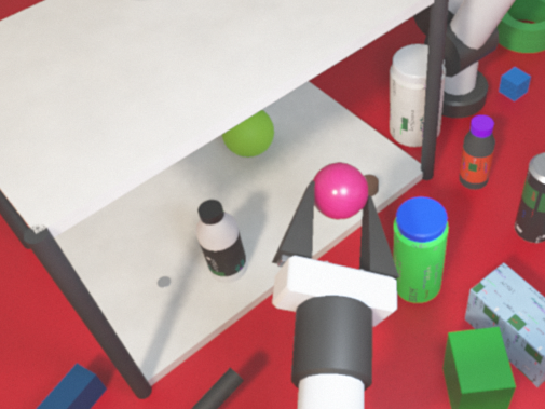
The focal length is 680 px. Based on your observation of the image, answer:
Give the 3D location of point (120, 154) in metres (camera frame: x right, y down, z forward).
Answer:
(-0.138, -0.046, 0.642)

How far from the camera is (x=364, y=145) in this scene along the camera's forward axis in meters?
1.034

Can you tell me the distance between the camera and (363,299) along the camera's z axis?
58.0 cm

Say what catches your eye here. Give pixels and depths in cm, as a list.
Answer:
- ball (340, 191): 63.1 cm
- jar (420, 248): 76.7 cm

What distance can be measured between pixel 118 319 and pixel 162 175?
245mm

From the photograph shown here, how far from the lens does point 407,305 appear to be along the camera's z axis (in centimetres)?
86.8

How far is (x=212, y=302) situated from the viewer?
2.934 feet

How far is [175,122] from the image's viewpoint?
66.1 centimetres

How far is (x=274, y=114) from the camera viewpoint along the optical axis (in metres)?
1.100

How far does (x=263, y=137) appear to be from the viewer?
39.49 inches

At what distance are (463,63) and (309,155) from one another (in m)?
0.269

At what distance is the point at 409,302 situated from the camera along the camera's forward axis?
870mm

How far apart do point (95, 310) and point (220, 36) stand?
311 millimetres

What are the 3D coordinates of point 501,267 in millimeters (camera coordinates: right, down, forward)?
(278, 77, 800)
